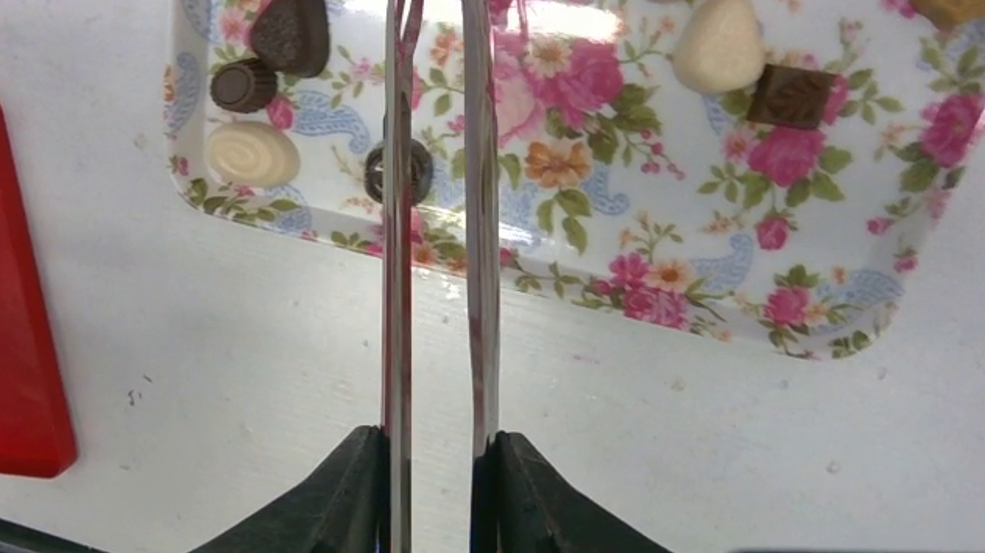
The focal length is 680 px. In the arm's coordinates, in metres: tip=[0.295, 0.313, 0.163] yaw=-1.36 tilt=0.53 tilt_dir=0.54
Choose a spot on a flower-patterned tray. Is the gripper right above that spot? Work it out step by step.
Flower-patterned tray: pixel (705, 223)
Where the gripper would land: (502, 279)
Error right in the image ≈ 0.078 m
Error up in the image ≈ 0.023 m
Image right, in the arm's axes = (cos(yaw), sin(yaw)) = (cos(-1.36), sin(-1.36)) = (0.209, -0.978)
Image up, in the arm's axes = (-sin(yaw), cos(yaw)) = (0.978, 0.209)
Move = error right · image right + error up · image up = 0.078 · (0.209, -0.978) + 0.023 · (0.978, 0.209) = (0.039, -0.071) m
Goal = tip + move = (0.295, 0.313) + (0.039, -0.071) = (0.334, 0.242) m
Distance to move = √(0.039² + (-0.071)²) = 0.081 m
Lined up (within 0.02 m)? 0.081 ≥ 0.02, so no
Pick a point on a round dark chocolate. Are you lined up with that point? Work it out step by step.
Round dark chocolate: pixel (247, 80)
Where the gripper would land: (502, 279)
Error right in the image ≈ -0.101 m
Error up in the image ≈ 0.075 m
Image right, in the arm's axes = (cos(yaw), sin(yaw)) = (cos(-1.36), sin(-1.36)) = (0.209, -0.978)
Image up, in the arm's axes = (-sin(yaw), cos(yaw)) = (0.978, 0.209)
Move = error right · image right + error up · image up = -0.101 · (0.209, -0.978) + 0.075 · (0.978, 0.209) = (0.052, 0.114) m
Goal = tip + move = (0.295, 0.313) + (0.052, 0.114) = (0.347, 0.427) m
Distance to move = √(0.052² + 0.114²) = 0.125 m
Lined up (within 0.02 m)? 0.125 ≥ 0.02, so no
